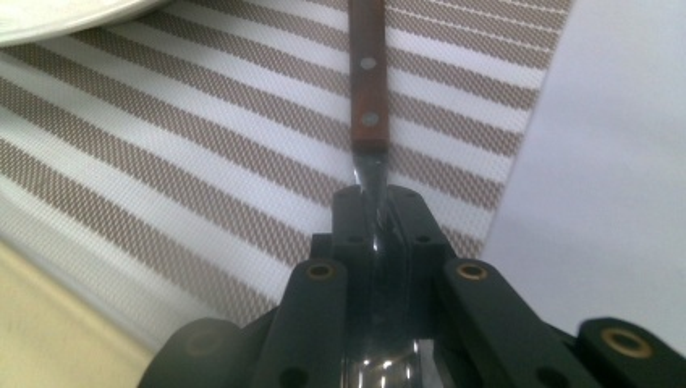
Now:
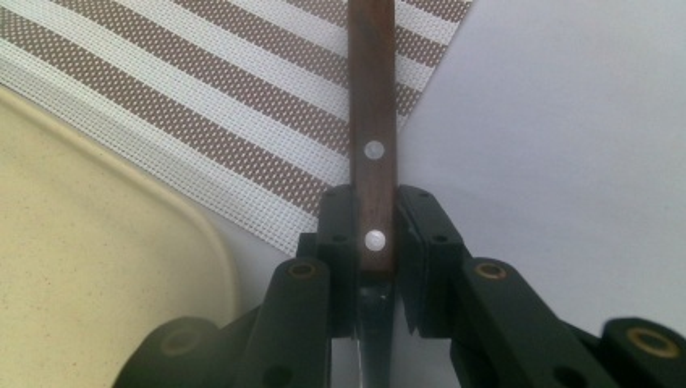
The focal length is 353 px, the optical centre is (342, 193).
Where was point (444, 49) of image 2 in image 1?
[500, 188]
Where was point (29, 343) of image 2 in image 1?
out of view
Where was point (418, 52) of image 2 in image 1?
[471, 193]
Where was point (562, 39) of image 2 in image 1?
[632, 170]
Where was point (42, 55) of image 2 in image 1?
[75, 213]
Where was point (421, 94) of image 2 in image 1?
[482, 244]
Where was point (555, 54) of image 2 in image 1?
[628, 188]
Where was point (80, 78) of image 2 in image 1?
[109, 237]
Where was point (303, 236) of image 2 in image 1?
on the gripper
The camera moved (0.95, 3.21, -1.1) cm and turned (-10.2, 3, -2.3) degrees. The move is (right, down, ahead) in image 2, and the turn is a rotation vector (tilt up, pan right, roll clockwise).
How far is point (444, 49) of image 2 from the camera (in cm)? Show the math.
In image 1: (500, 188)
Lens distortion: small
Corrected for the turn = (500, 188) rotated by (10.2, -3, 2.3) degrees = (482, 131)
Parallax in y = 131 - 49 = 82 px
Pixels from centre = 131 - 193 = -62 px
Depth = (focal length * move down - pixels from centre * move ahead) / parallax = (353 * 3.21 - (-62) * (-1.1)) / 82 = (1133.13 - 68.2) / 82 = 1064.93 / 82 = 13.0 cm
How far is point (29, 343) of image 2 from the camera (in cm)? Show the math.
In image 1: out of view, so can't triangulate
Depth by eye ≈ 9.7 cm
